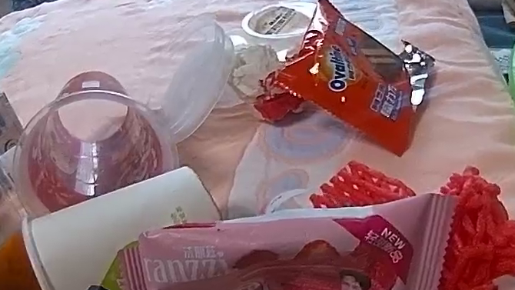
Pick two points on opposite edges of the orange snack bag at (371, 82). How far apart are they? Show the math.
Actual size: about 8.0 cm
Opposite edges: (302, 43), (416, 107)
Size in the image = sqrt((416 - 302)^2 + (107 - 43)^2) = 131 px
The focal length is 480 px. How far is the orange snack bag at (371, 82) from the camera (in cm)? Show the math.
Depth = focal length * actual size / size in the image = 480 * 8.0 / 131 = 29.3 cm
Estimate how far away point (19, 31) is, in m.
0.592
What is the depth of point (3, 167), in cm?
25.5
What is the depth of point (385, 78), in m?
0.293
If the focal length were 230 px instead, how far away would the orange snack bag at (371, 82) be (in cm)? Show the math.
Depth = focal length * actual size / size in the image = 230 * 8.0 / 131 = 14.0 cm
